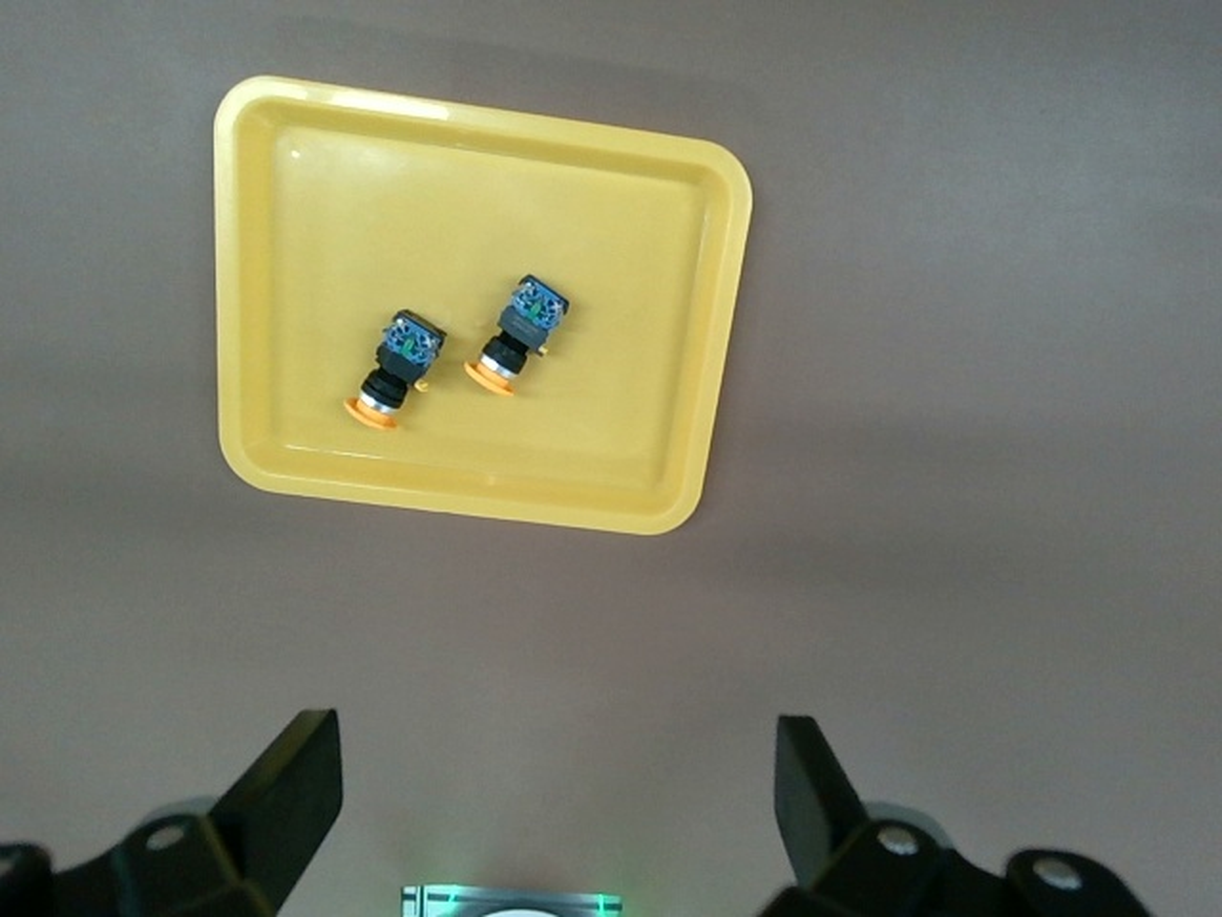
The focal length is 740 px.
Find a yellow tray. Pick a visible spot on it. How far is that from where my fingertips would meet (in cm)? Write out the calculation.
Where the fingertips would meet: at (567, 730), depth ~ 16.4 cm
Yellow tray: at (371, 205), depth ~ 48.6 cm
Forward = object depth - fingertip depth = 48.6 - 16.4 = 32.2 cm
Right of the fingertips ~ -15.1 cm
Down from the fingertips ~ -22.9 cm
Straight-line distance = sqrt(forward**2 + right**2 + down**2) = sqrt(32.2**2 + (-15.1)**2 + (-22.9)**2) = 42.3 cm
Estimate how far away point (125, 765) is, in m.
0.60
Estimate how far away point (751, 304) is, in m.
0.51
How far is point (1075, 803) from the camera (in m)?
0.65
